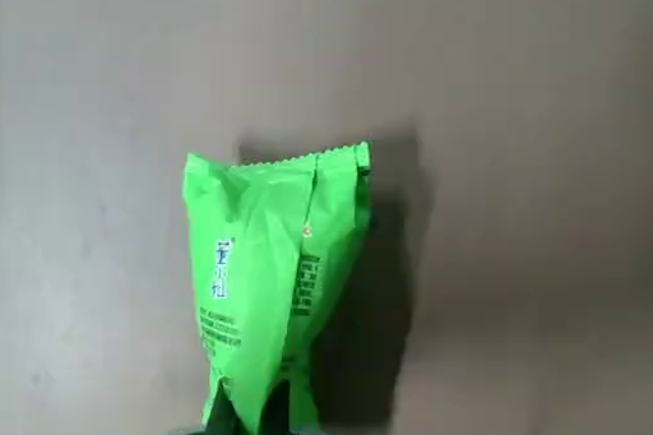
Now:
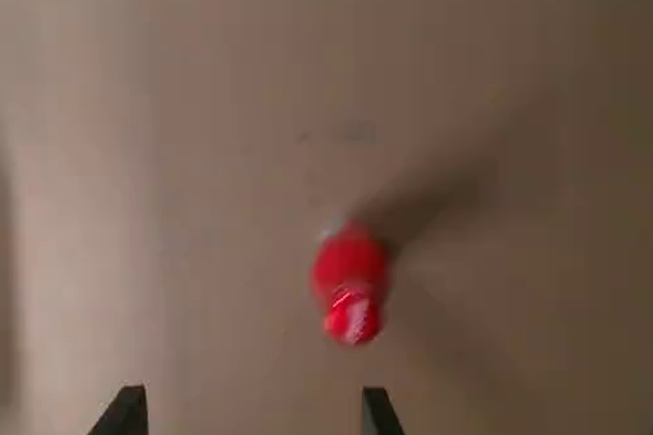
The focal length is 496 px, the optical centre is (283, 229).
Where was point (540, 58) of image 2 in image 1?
out of view
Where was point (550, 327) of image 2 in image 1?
out of view
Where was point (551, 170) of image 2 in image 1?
out of view
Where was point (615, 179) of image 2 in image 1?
out of view
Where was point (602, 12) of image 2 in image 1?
out of view
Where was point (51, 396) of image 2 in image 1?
out of view
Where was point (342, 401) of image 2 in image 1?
out of view
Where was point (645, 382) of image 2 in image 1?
out of view
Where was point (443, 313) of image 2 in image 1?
out of view
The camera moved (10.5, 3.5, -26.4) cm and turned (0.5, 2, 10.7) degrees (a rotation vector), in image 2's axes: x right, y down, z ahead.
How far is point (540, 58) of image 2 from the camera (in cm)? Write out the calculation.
In image 1: out of view, so can't triangulate
Depth by eye ≈ 38.6 cm
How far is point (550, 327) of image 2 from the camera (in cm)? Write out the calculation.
In image 1: out of view, so can't triangulate
Depth by eye ≈ 42.2 cm
